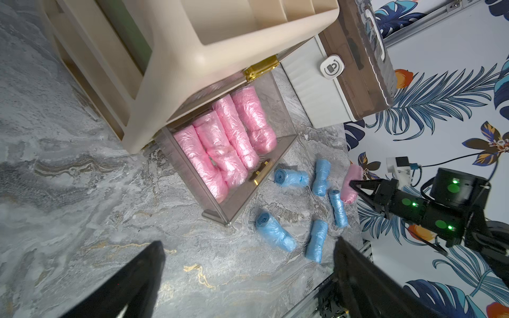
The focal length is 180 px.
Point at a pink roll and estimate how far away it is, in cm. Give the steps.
Location: (186, 137)
Opposite edges: (182, 129), (223, 199)
Size in pixels = sqrt((223 - 182)^2 + (199 - 129)^2) = 81 px
Actual size: about 9.7 cm
Depth = focal length * actual size / size in pixels = 180 * 9.7 / 81 = 21.6 cm
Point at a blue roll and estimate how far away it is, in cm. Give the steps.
Location: (278, 237)
Opposite edges: (258, 216), (290, 251)
Size in pixels = sqrt((290 - 258)^2 + (251 - 216)^2) = 47 px
Actual size: about 10.5 cm
Depth = focal length * actual size / size in pixels = 180 * 10.5 / 47 = 40.2 cm
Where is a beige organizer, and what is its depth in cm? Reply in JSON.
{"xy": [152, 56], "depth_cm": 8.6}
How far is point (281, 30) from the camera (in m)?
0.120
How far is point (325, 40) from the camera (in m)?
0.439
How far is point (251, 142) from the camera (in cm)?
30.3
